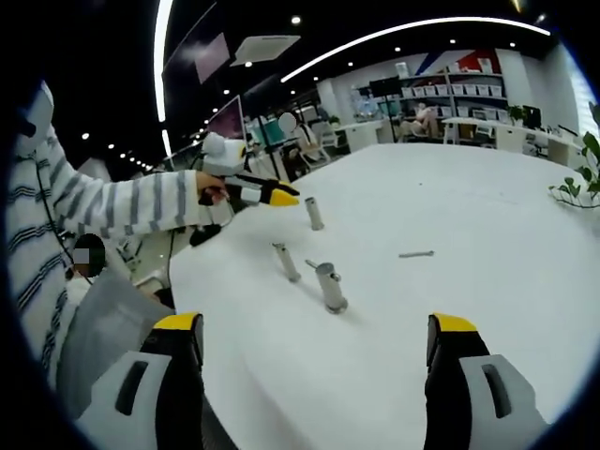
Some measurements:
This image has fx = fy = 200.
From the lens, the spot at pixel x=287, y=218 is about 0.482 m away.
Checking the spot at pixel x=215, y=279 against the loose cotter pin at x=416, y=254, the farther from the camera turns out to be the spot at pixel x=215, y=279.
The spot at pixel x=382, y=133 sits 3.367 m from the camera.
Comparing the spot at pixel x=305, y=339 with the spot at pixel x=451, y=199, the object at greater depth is the spot at pixel x=451, y=199.
